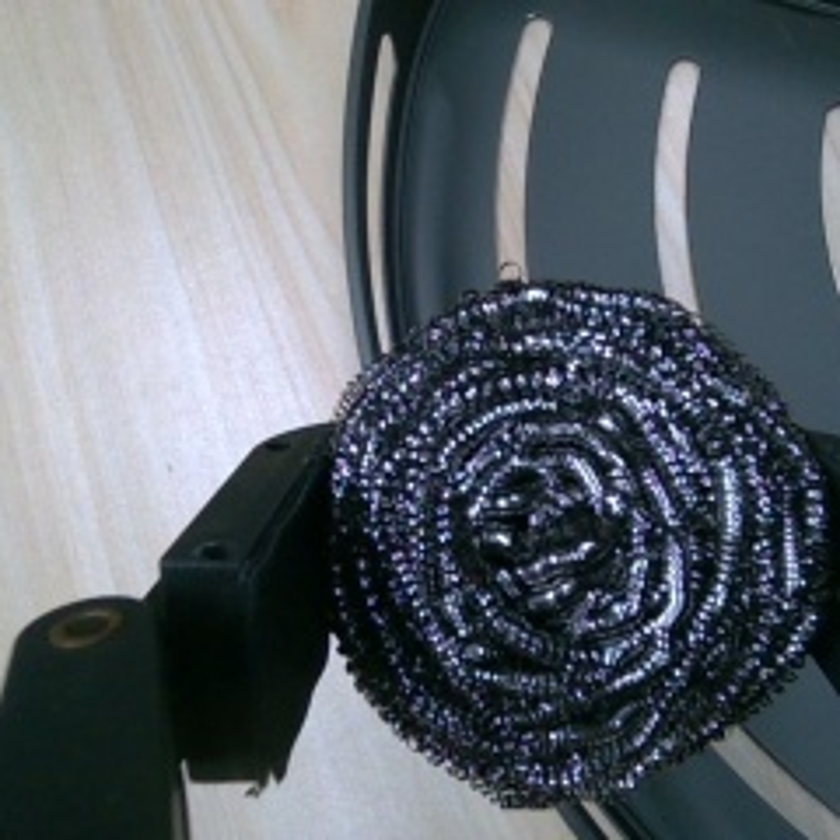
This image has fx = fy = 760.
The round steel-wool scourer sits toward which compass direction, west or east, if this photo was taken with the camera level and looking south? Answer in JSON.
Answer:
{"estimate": "west"}
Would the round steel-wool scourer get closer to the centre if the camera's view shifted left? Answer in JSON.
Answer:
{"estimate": "no"}
